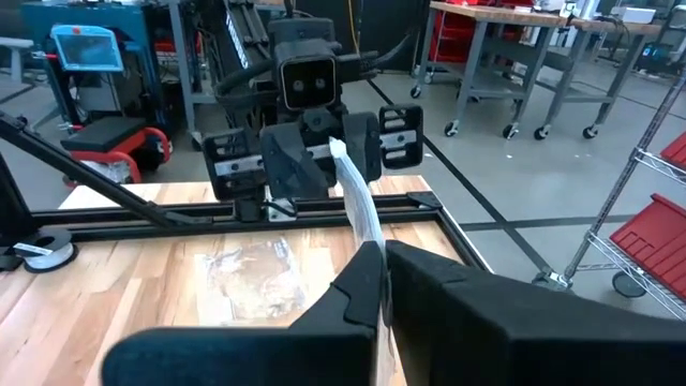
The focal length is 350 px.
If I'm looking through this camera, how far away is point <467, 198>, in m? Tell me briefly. About 2.23 meters.
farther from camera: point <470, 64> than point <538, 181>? yes
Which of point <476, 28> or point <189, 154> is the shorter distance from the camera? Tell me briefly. Point <189, 154>, I think.
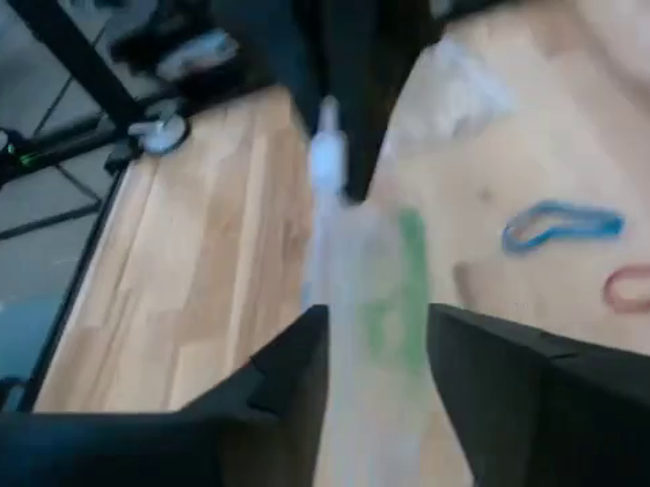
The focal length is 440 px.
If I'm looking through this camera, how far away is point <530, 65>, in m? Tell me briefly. About 0.41 meters.
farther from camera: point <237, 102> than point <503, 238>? yes
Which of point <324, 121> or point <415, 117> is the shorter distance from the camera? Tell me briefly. Point <324, 121>, I think.
